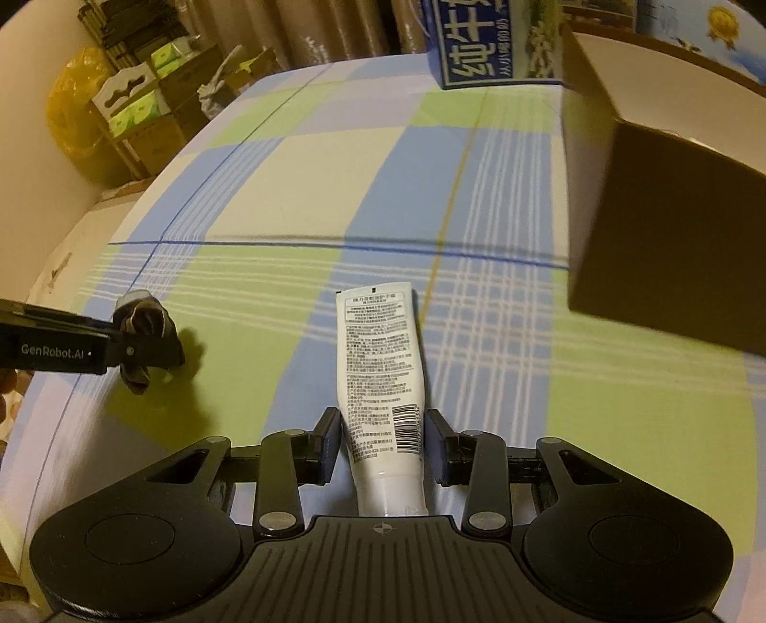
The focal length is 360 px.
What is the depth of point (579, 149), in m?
0.174
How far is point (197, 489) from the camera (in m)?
0.062
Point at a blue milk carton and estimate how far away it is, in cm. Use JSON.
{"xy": [493, 43], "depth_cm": 30.2}
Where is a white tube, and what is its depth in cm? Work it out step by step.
Position in the image: (380, 363)
Opposite edges: (337, 401), (425, 398)
Span in the image = sqrt((425 - 337)^2 + (401 - 398)^2) = 88 px
Actual span: about 3.7 cm
Depth = focal length * actual span / span in the image = 360 * 3.7 / 88 = 15.1 cm
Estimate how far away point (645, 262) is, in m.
0.135
